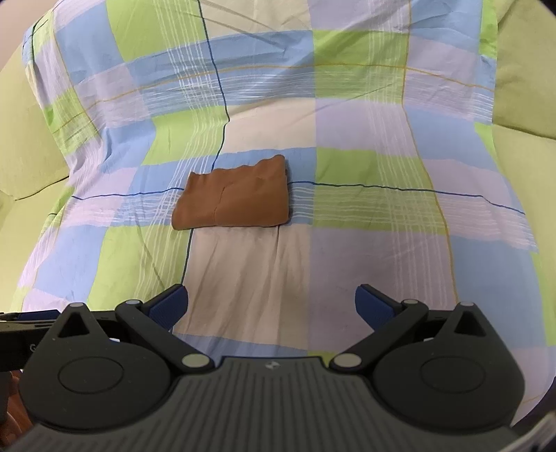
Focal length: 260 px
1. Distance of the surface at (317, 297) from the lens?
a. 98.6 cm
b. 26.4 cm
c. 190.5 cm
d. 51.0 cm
b
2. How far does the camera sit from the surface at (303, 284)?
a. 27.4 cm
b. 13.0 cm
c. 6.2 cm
a
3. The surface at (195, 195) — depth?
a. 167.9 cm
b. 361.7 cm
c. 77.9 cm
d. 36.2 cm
d
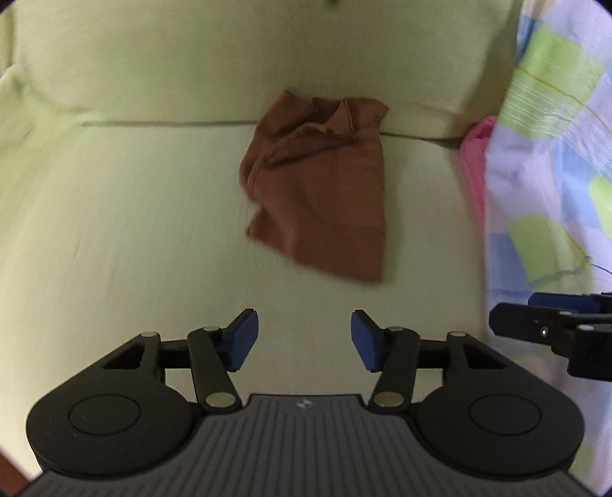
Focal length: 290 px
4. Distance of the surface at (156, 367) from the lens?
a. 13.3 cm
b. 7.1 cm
b
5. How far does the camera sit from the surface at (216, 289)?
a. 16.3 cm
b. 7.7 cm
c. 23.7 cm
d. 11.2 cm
c
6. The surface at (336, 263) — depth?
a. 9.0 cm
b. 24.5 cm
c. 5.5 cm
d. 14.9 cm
b
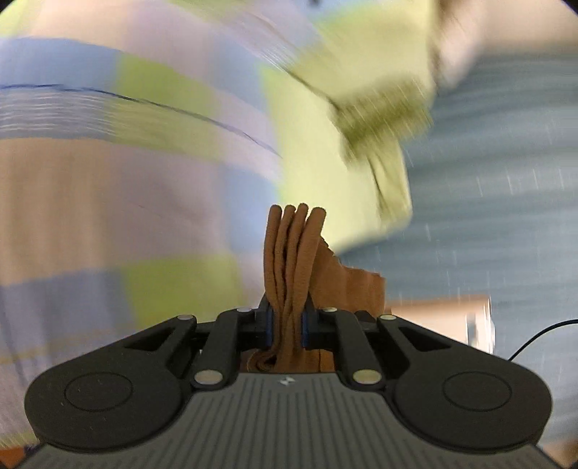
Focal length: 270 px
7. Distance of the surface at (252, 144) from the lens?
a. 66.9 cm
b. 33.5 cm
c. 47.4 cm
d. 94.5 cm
c
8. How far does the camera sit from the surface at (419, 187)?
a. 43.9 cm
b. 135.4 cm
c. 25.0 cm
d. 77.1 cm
b
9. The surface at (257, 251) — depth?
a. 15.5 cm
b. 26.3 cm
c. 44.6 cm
c
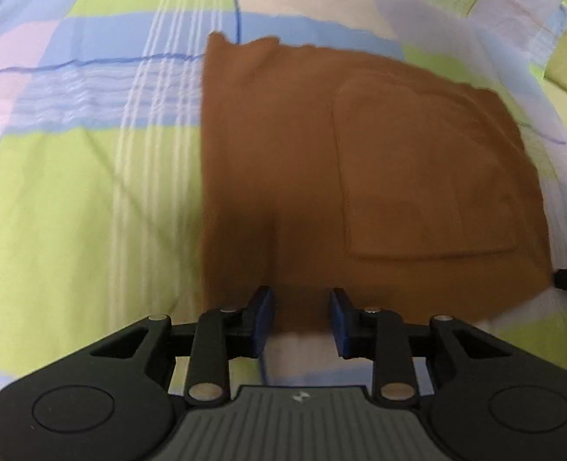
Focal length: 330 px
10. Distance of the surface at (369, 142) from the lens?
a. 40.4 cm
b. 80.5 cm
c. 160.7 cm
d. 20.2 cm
d
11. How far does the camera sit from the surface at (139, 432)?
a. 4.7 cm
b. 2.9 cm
a
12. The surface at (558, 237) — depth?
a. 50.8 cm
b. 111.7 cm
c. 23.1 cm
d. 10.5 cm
c
